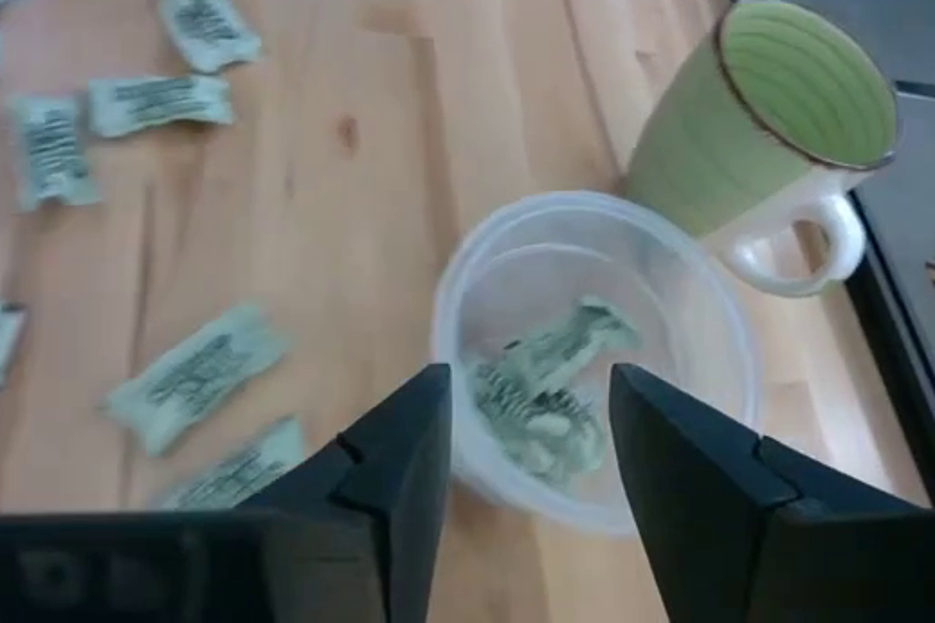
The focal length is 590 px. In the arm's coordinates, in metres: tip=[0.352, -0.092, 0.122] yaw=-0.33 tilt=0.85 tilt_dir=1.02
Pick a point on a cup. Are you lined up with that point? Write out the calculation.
Cup: at (591, 344)
Going straight down, the gripper lands at: (481, 450)
Error right in the picture ~ 0.051 m
Error up in the picture ~ 0.049 m
Picture right, in the arm's axes = (cos(yaw), sin(yaw)) = (cos(-0.33), sin(-0.33)) = (0.946, -0.324)
Picture up, in the arm's axes = (-sin(yaw), cos(yaw)) = (0.324, 0.946)
Move = error right * picture right + error up * picture up = 0.051 * (0.946, -0.324) + 0.049 * (0.324, 0.946) = (0.064, 0.030) m
New position = tip + move = (0.352, -0.092) + (0.064, 0.030) = (0.416, -0.062) m
Distance to move = sqrt(0.064**2 + 0.030**2) = 0.071 m
Lined up (within 0.02 m)? 0.071 >= 0.02, so no
